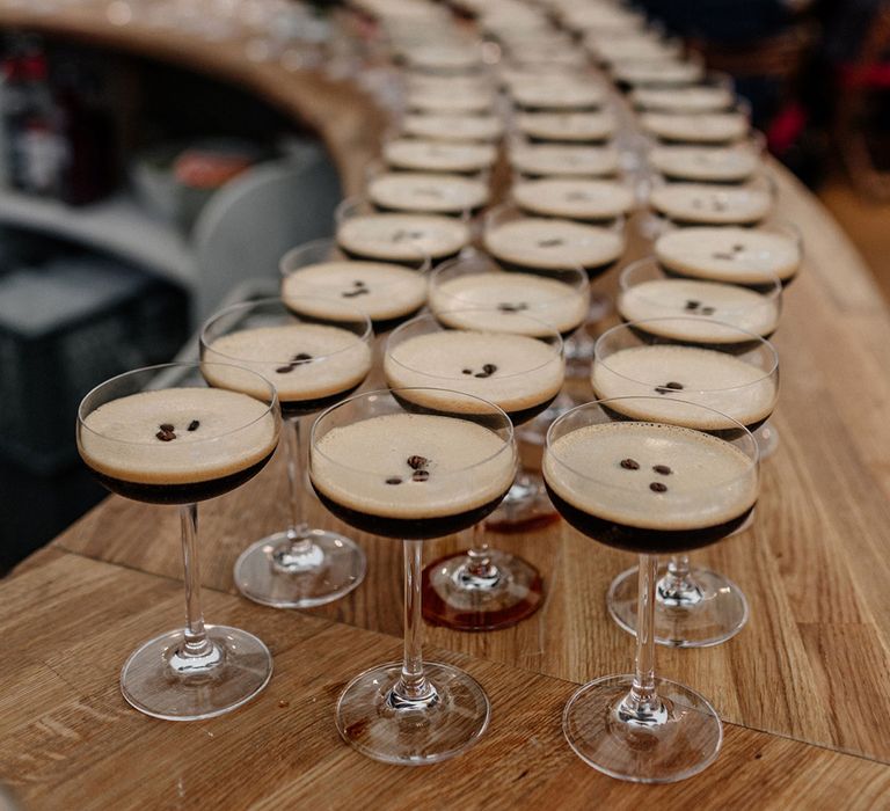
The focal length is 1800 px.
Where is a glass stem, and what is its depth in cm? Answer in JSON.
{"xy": [644, 662], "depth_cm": 83.5}
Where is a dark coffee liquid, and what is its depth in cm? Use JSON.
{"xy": [644, 535], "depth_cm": 78.3}
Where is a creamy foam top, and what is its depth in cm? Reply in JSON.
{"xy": [629, 492], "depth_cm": 77.7}
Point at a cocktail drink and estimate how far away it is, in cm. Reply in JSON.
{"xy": [648, 519], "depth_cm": 77.8}
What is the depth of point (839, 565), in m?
0.956
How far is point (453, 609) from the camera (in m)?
0.932
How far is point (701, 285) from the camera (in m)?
1.097
